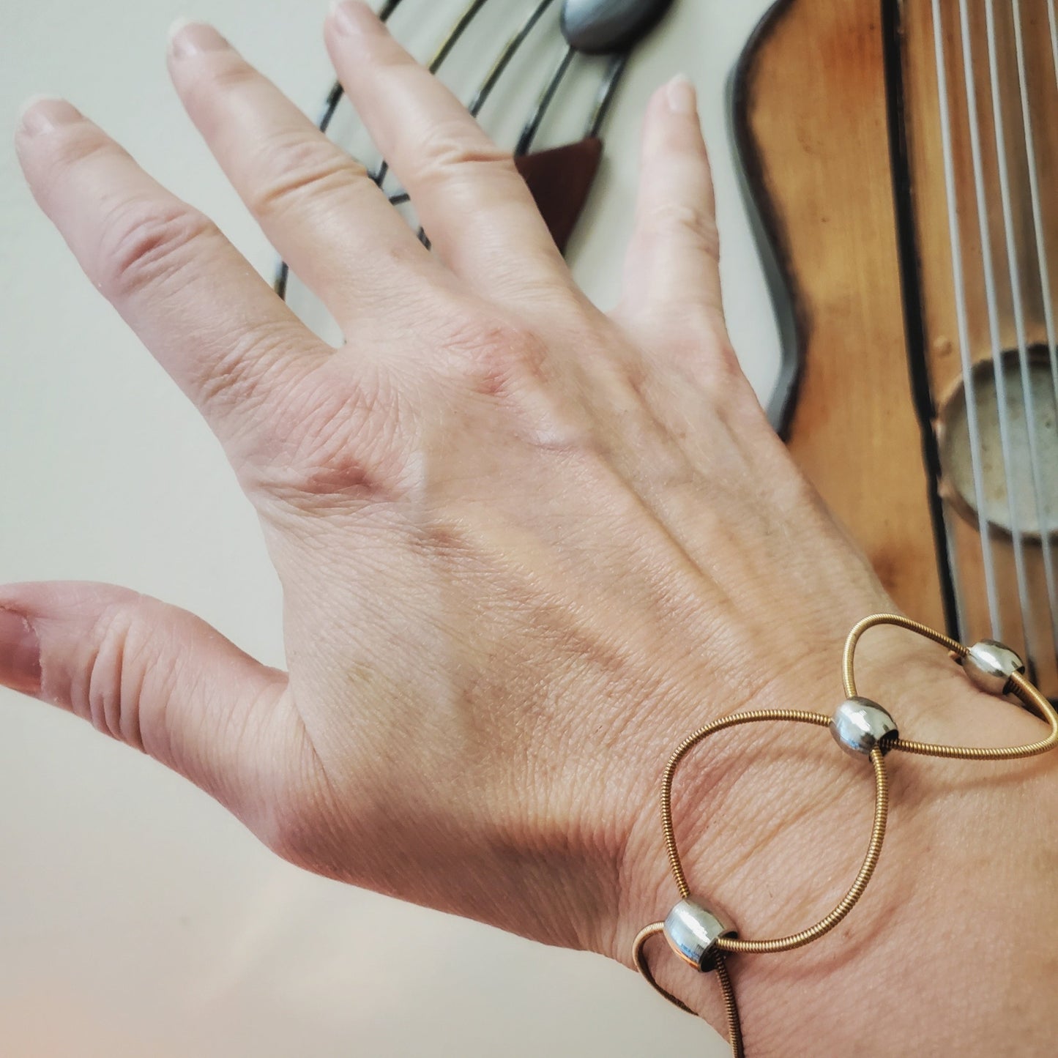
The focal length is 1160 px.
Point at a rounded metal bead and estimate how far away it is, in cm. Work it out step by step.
Pixel: (694, 933)
Opposite edges: (679, 901), (712, 967)
Apparent span = √((712 − 679)² + (967 − 901)²) = 74 px
Actual span ≈ 1.1 cm
Depth = focal length × actual span / apparent span = 1160 × 1.1 / 74 = 17.2 cm
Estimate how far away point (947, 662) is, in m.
0.204
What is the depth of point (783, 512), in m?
0.225
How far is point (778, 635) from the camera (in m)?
0.197
